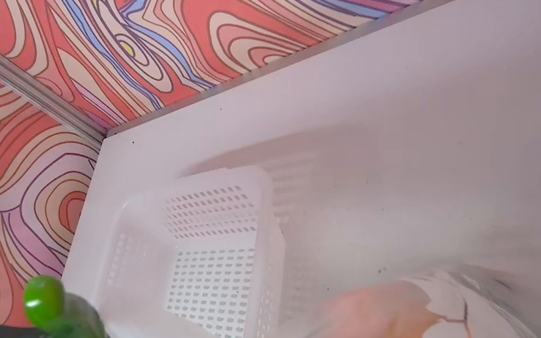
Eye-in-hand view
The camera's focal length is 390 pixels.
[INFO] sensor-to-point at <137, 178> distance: 73.5 cm
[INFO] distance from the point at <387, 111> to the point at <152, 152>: 43.6 cm
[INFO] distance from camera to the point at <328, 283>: 43.5 cm
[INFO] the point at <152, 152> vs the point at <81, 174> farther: the point at <81, 174>
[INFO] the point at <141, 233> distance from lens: 55.6 cm
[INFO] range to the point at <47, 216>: 77.3 cm
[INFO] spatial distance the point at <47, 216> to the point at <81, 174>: 13.2 cm
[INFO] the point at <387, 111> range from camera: 50.5 cm
